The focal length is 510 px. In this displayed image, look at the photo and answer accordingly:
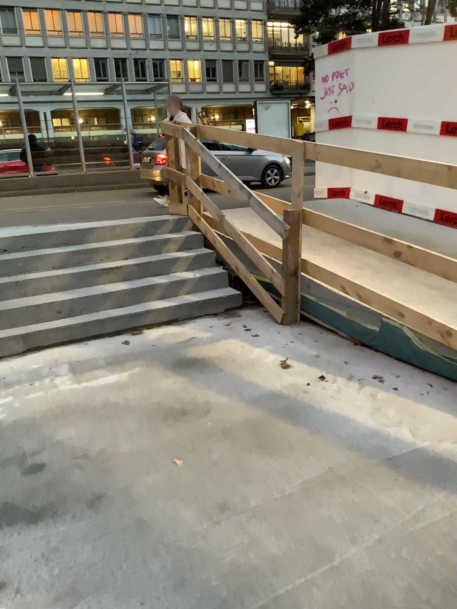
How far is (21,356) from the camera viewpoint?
13.5 ft

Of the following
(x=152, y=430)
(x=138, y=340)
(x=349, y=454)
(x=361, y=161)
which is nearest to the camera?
(x=349, y=454)

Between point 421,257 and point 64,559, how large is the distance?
8.37ft

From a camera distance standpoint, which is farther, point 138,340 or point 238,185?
point 238,185

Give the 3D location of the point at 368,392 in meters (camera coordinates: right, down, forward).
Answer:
(0.86, 0.58, 3.07)

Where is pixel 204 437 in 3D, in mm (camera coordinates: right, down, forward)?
(-122, 748, 2699)

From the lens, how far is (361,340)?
3.85 m

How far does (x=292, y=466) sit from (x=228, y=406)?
2.46 ft

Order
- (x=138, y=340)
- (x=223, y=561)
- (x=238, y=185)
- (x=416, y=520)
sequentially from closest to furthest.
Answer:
(x=223, y=561)
(x=416, y=520)
(x=138, y=340)
(x=238, y=185)

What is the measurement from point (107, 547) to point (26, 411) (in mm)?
1486

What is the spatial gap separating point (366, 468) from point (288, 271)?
2217 mm

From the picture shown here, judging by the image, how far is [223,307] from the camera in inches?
192

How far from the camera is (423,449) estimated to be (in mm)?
2439

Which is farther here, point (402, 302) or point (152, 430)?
point (402, 302)

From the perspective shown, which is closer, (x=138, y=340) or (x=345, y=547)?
(x=345, y=547)

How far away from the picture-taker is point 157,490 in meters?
2.28

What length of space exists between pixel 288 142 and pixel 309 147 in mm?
302

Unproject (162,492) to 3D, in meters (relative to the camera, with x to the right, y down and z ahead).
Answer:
(-0.29, 0.87, 2.26)

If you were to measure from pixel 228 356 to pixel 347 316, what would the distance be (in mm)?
972

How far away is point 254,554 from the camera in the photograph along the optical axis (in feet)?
6.07

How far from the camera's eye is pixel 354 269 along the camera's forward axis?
4.33 metres

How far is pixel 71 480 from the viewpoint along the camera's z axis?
94.4 inches

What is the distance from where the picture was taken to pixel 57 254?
4.97 meters
